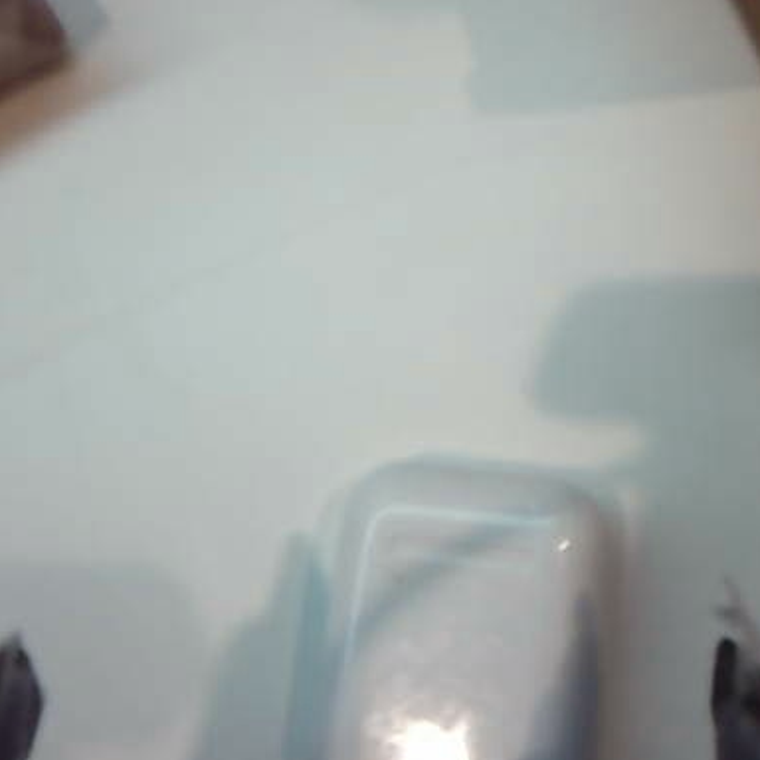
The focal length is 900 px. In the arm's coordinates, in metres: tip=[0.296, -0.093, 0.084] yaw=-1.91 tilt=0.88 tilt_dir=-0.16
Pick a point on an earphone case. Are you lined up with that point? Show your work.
Earphone case: pixel (460, 632)
Going straight down, the gripper lands at: (449, 672)
Error right in the picture ≈ 0.001 m
Error up in the picture ≈ 0.005 m
Picture right, in the arm's axes = (cos(yaw), sin(yaw)) = (cos(-1.91), sin(-1.91)) = (-0.333, -0.943)
Picture up, in the arm's axes = (-sin(yaw), cos(yaw)) = (0.943, -0.333)
Move = error right · picture right + error up · picture up = 0.001 · (-0.333, -0.943) + 0.005 · (0.943, -0.333) = (0.004, -0.003) m
New position = tip + move = (0.296, -0.093) + (0.004, -0.003) = (0.300, -0.096) m
Length of the move = √(0.004² + (-0.003)²) = 0.005 m
Lined up (within 0.02 m)? 0.005 < 0.02, so yes
